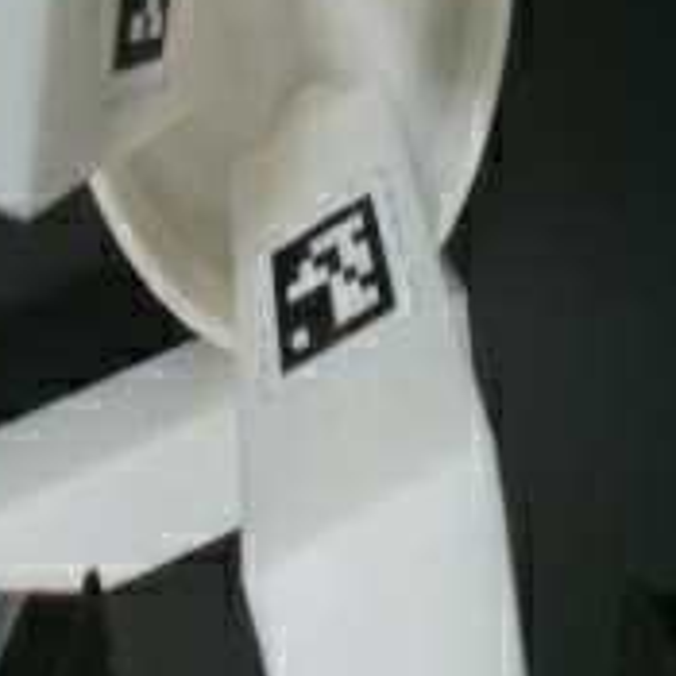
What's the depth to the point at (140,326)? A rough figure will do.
17 centimeters
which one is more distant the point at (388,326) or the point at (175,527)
the point at (175,527)
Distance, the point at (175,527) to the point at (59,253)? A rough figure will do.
5 centimeters
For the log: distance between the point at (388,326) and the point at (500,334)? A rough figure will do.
10 centimeters
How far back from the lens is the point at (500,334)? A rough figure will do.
19 centimeters
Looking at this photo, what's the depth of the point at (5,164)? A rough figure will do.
7 centimeters
